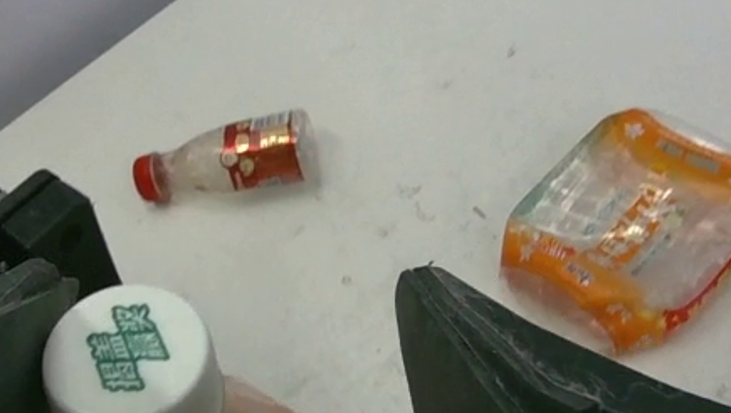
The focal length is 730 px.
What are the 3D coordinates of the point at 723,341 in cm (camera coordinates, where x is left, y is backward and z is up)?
(-21.7, -48.9, -8.3)

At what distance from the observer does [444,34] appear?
648 millimetres

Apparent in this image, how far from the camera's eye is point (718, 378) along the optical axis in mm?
479

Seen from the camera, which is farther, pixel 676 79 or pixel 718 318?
pixel 676 79

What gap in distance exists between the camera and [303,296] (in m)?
0.54

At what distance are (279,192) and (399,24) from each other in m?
0.20

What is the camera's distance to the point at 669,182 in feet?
1.62

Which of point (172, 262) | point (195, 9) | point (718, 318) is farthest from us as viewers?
point (195, 9)

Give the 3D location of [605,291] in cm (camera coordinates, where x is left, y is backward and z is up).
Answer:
(-13.9, -45.8, -5.0)

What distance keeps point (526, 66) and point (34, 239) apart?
50.8cm

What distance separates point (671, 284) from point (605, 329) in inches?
1.80

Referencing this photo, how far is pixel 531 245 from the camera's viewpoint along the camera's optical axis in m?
0.49

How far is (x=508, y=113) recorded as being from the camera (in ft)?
1.96

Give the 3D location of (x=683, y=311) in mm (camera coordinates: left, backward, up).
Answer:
(-183, -463, -61)

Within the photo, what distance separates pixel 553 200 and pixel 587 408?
17.27 inches

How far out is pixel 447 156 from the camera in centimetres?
58.5

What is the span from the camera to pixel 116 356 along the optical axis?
0.386 ft

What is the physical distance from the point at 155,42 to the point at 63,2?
101 mm

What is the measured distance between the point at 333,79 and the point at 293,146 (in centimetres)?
11.6

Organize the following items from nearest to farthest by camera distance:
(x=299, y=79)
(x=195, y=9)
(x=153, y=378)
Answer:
(x=153, y=378) → (x=299, y=79) → (x=195, y=9)

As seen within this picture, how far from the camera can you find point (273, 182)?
1.863 feet

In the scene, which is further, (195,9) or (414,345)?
(195,9)
